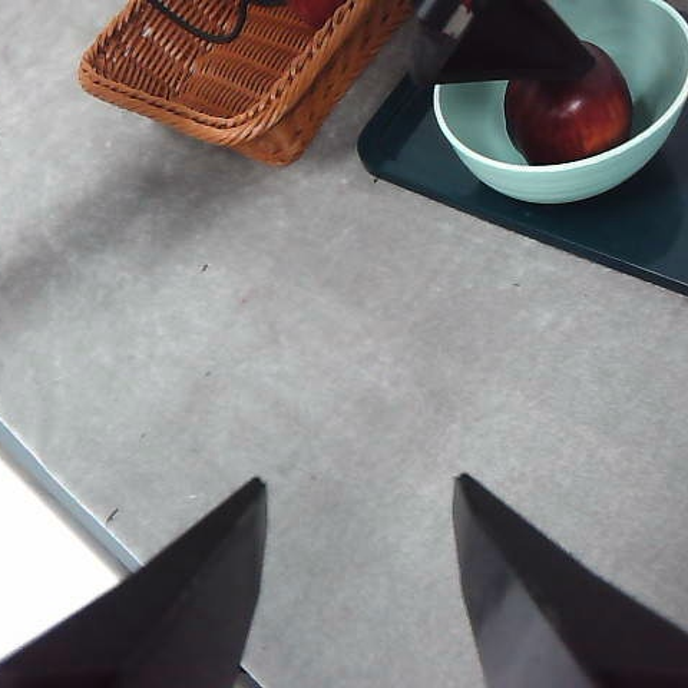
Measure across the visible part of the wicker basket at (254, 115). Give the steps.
Physical size ≈ 18.7 cm
Edges: (80, 82), (351, 82)
Apparent size = 351 − 80 = 271 px
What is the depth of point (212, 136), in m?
0.376
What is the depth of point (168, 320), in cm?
40.5
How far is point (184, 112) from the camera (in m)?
0.391
